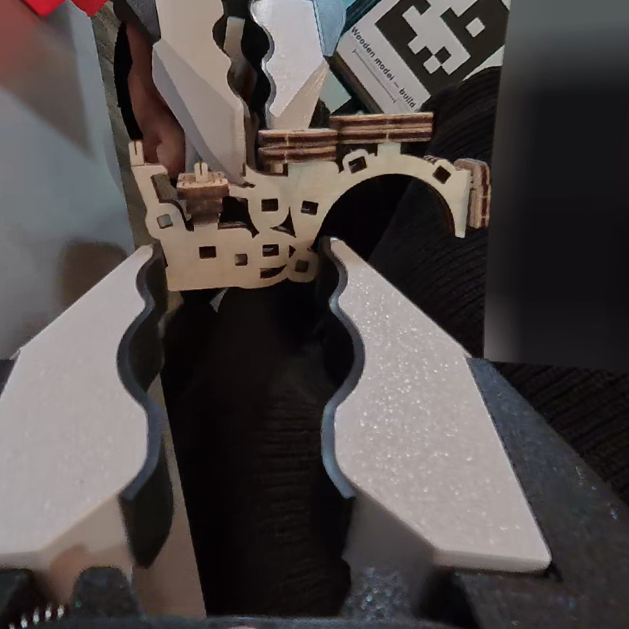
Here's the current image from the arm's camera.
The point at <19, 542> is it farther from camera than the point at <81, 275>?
No

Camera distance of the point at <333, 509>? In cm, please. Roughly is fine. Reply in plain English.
Close to 8 cm.

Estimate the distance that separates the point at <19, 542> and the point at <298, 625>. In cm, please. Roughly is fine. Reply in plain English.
Looks like 3 cm.

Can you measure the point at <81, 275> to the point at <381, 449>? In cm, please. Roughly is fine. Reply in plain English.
Somewhere around 20 cm.

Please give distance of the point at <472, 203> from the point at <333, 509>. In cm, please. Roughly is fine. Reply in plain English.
Somewhere around 9 cm.

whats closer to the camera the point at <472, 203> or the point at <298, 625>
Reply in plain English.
The nearer one is the point at <298, 625>.

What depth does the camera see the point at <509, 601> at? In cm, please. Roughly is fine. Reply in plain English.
The camera is 6 cm from the point at <509, 601>.

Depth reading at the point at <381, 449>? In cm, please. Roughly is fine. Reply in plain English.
I'd say 8 cm.

